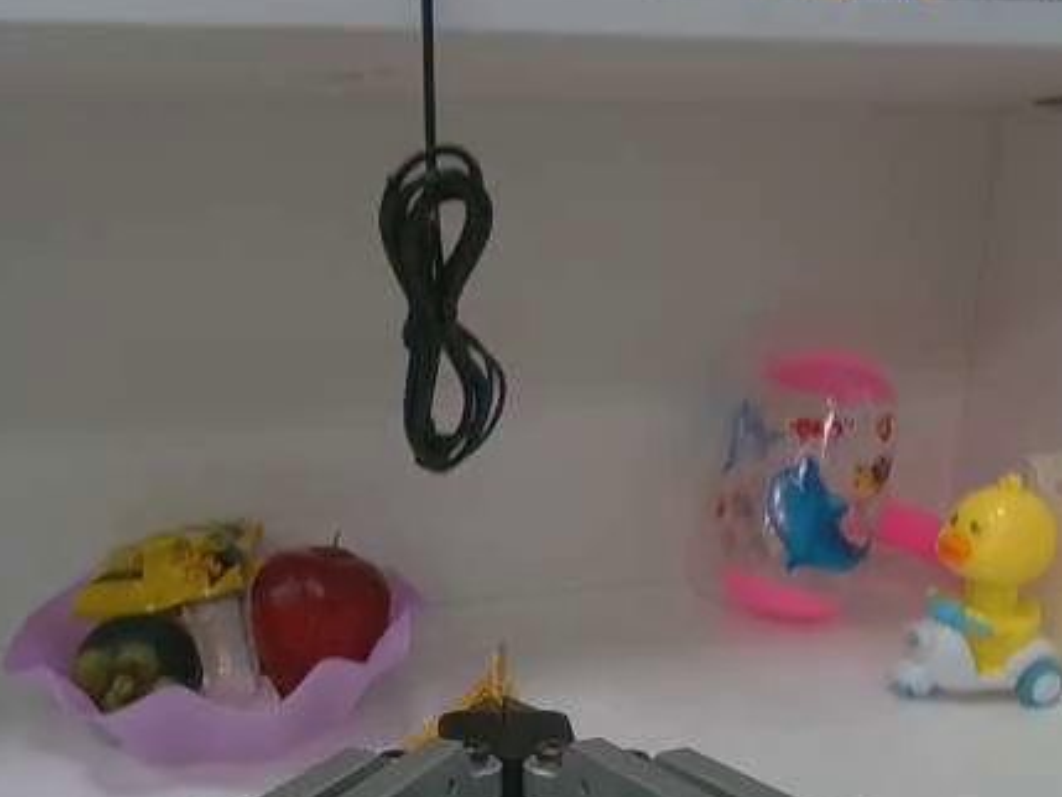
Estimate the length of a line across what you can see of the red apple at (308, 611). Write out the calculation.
True size ≈ 7.4 cm
Edges: (255, 636), (381, 579)
Size in the image = √((381 - 255)² + (636 - 579)²) = 138 px
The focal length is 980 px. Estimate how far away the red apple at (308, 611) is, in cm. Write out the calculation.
Depth = focal length · true size / size in the image = 980 · 7.4 / 138 = 52.6 cm
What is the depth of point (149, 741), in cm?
45.4
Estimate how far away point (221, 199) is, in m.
0.573
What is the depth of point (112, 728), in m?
0.448
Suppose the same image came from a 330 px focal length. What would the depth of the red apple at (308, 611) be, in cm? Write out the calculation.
Depth = focal length · true size / size in the image = 330 · 7.4 / 138 = 17.7 cm
